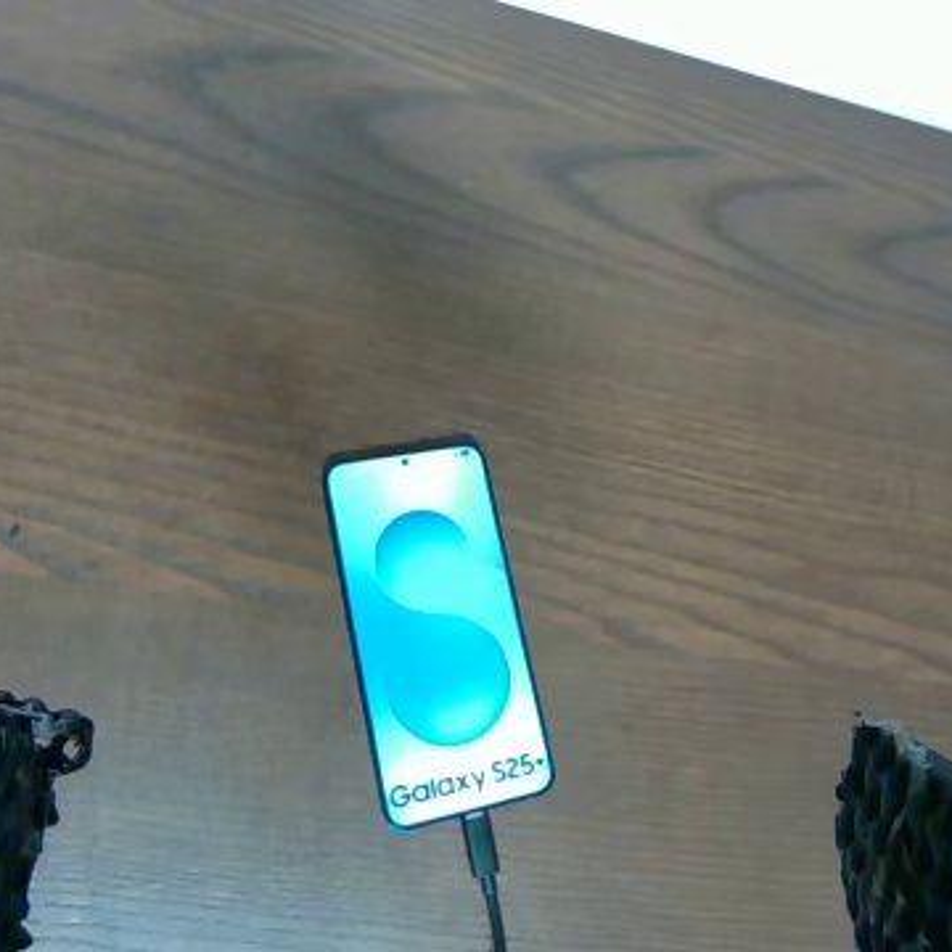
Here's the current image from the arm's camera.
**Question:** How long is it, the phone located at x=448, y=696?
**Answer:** 6 in

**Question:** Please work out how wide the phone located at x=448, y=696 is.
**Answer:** 3 in

